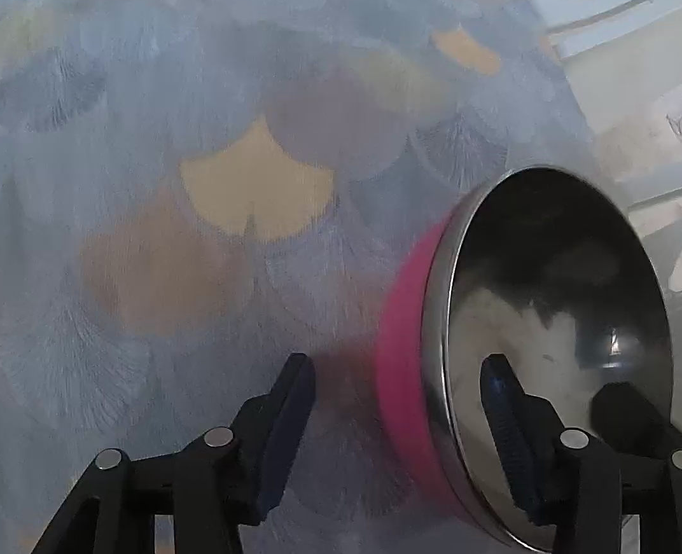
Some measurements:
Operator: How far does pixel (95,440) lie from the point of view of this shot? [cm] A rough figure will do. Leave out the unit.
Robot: 10
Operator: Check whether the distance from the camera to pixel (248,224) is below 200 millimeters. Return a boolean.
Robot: True
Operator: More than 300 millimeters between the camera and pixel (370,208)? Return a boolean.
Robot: False
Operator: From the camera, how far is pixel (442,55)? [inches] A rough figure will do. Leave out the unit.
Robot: 8
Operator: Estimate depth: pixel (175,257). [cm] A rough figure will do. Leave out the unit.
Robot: 12
